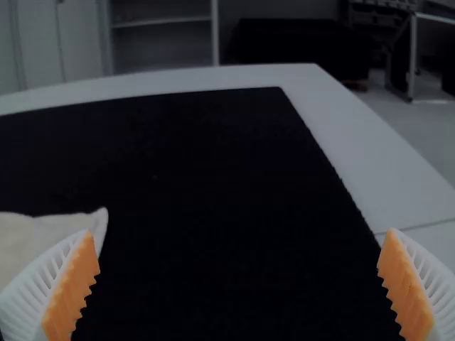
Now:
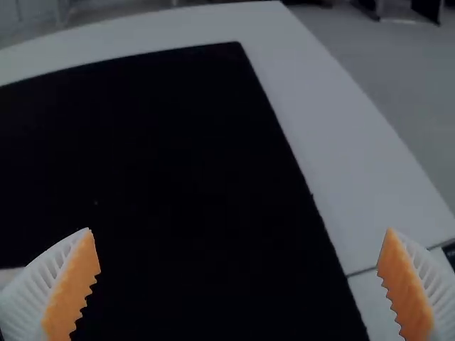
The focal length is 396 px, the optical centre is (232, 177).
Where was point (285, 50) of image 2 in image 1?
[319, 94]
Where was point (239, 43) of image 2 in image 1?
[280, 88]
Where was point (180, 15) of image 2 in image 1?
[228, 68]
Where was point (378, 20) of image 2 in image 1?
[410, 101]
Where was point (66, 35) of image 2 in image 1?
[123, 76]
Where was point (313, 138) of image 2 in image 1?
[342, 149]
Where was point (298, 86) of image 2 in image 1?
[330, 117]
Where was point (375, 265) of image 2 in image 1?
[396, 230]
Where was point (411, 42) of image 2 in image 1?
[440, 121]
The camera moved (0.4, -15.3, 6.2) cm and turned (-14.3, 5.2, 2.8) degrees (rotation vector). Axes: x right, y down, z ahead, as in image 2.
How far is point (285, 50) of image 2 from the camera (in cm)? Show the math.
Same point in image 1: (319, 94)
Lens distortion: too large to triangulate
Depth ≈ 74.8 cm
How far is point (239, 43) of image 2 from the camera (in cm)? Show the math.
Same point in image 1: (280, 88)
Lens distortion: too large to triangulate
Depth ≈ 73.5 cm
